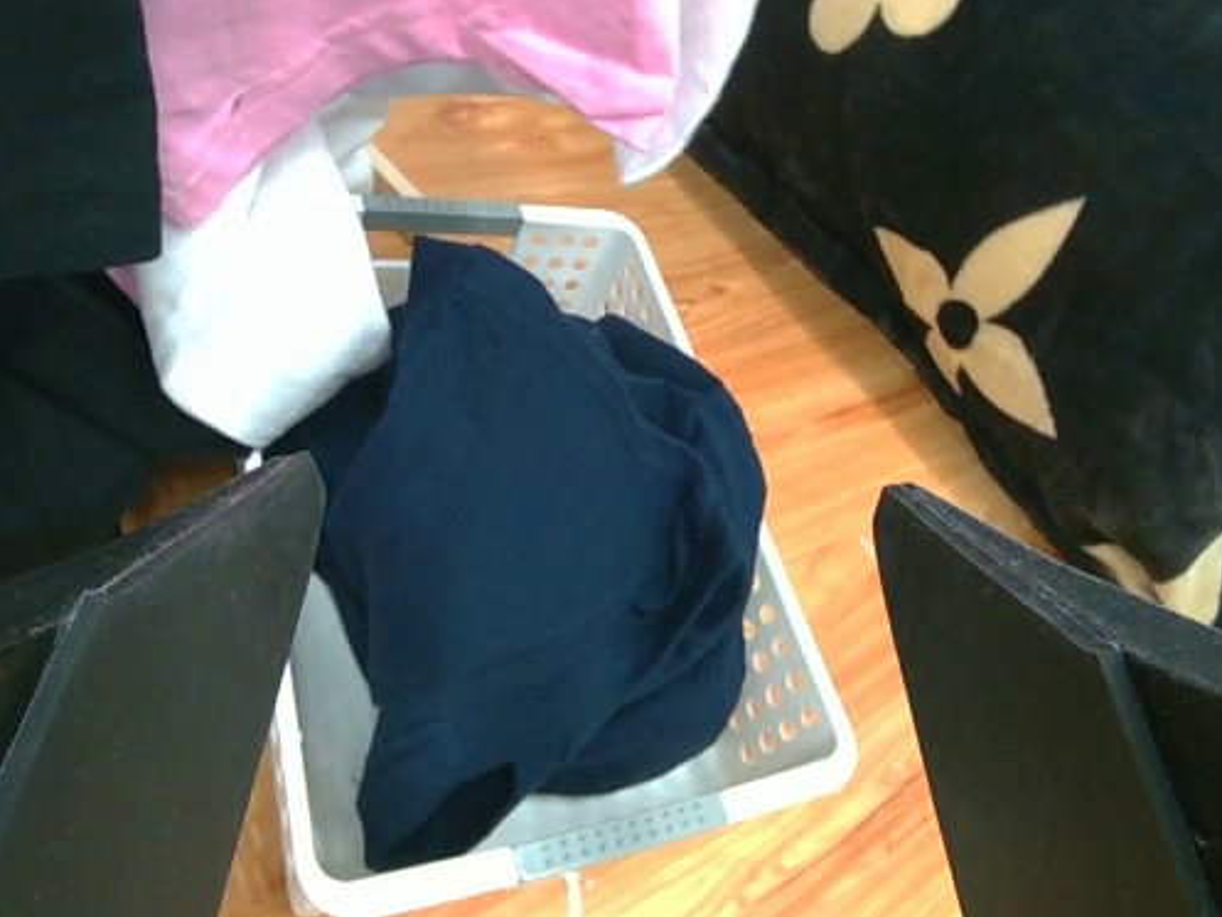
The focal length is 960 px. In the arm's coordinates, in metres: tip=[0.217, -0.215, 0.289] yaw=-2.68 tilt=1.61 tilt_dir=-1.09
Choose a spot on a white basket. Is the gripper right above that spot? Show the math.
White basket: pixel (561, 251)
Going straight down, the gripper lands at: (319, 907)
Error right in the picture ≈ 0.049 m
Error up in the picture ≈ 0.298 m
Picture right, in the arm's axes = (cos(yaw), sin(yaw)) = (cos(-2.68), sin(-2.68)) = (-0.895, -0.445)
Picture up, in the arm's axes = (-sin(yaw), cos(yaw)) = (0.445, -0.895)
Move = error right · picture right + error up · picture up = 0.049 · (-0.895, -0.445) + 0.298 · (0.445, -0.895) = (0.089, -0.289) m
Goal = tip + move = (0.217, -0.215) + (0.089, -0.289) = (0.306, -0.504) m
Distance to move = √(0.089² + (-0.289)²) = 0.302 m
Lined up (within 0.02 m)? 0.302 ≥ 0.02, so no
